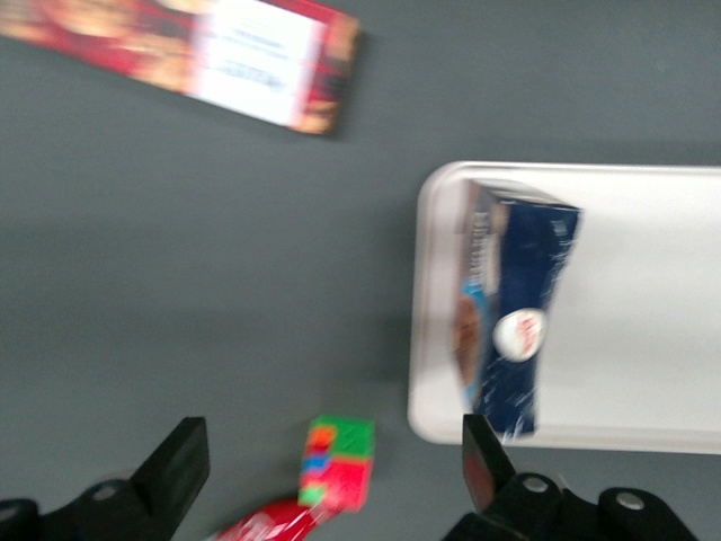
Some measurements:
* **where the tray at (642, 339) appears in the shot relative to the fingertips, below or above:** above
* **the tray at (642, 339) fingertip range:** 0.299 meters
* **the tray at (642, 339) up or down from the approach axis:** down
